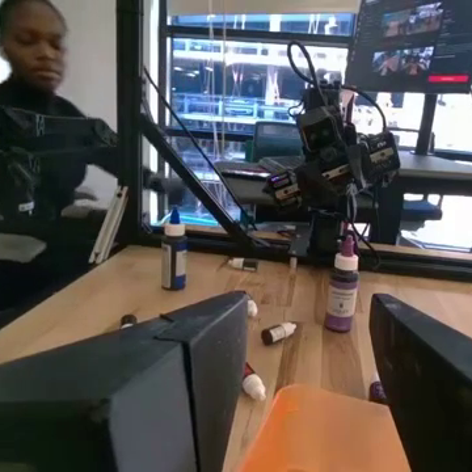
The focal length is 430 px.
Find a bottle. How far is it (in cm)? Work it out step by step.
Position in the image: (342, 290)
Endpoints: (338, 331), (349, 235)
Span in the image = √((349 - 338)² + (331 - 235)²) = 97 px
True span ≈ 12.1 cm
Distance = focal length · true span / span in the image = 430 · 12.1 / 97 = 53.6 cm
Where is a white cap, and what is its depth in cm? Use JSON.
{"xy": [253, 384], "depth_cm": 39.4}
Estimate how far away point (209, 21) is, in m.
3.154
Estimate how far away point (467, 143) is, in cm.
343.0
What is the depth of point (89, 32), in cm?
280.5
